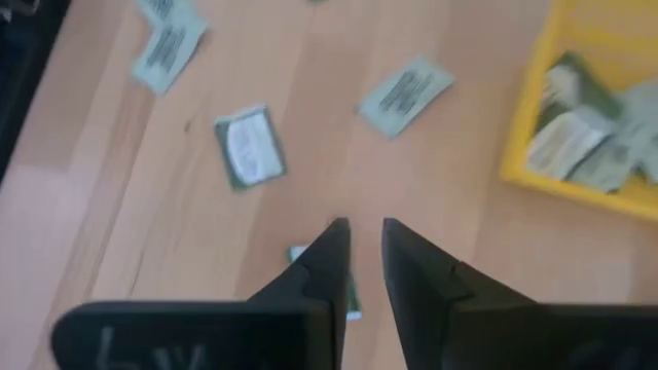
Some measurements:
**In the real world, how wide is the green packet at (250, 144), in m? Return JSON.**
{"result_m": 0.037}

